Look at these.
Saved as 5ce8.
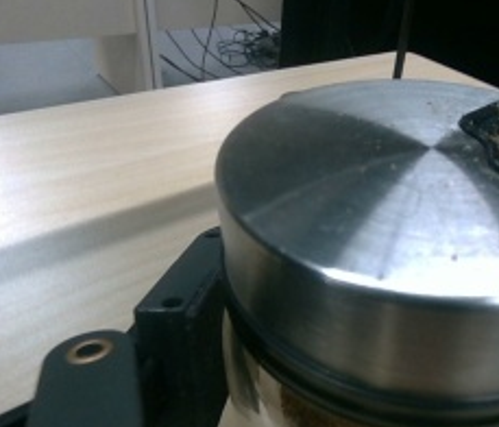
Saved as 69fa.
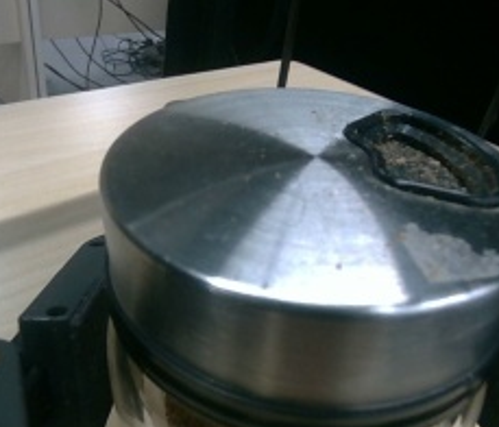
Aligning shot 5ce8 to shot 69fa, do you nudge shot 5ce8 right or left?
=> left
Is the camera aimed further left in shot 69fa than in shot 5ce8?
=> no
